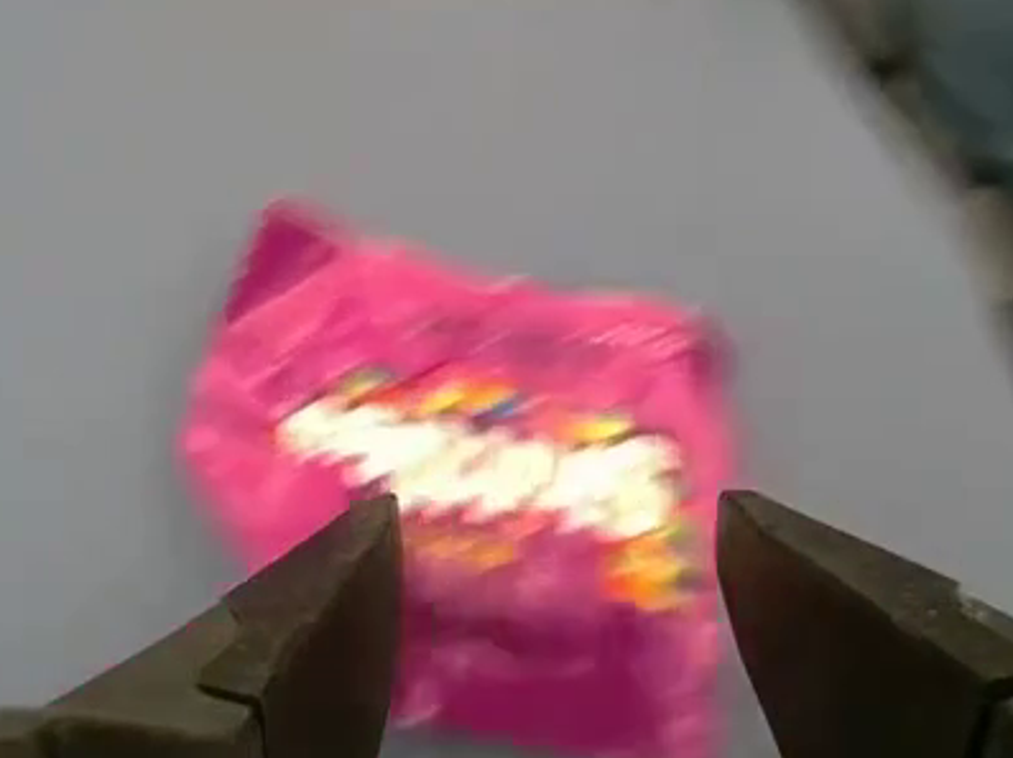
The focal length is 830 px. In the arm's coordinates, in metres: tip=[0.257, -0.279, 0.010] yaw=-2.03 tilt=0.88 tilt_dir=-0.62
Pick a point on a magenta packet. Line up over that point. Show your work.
Magenta packet: pixel (470, 514)
Spot straight below the gripper: (539, 559)
Gap right in the image ≈ -0.011 m
Gap up in the image ≈ 0.006 m
Image right, in the arm's axes = (cos(yaw), sin(yaw)) = (cos(-2.03), sin(-2.03)) = (-0.443, -0.896)
Image up, in the arm's axes = (-sin(yaw), cos(yaw)) = (0.896, -0.443)
Move = gap right * image right + gap up * image up = -0.011 * (-0.443, -0.896) + 0.006 * (0.896, -0.443) = (0.010, 0.007) m
Goal = tip + move = (0.257, -0.279) + (0.010, 0.007) = (0.267, -0.272) m
Length of the move = sqrt(0.010^2 + 0.007^2) = 0.012 m
Already lined up (within 0.02 m)? 0.012 < 0.02, so yes
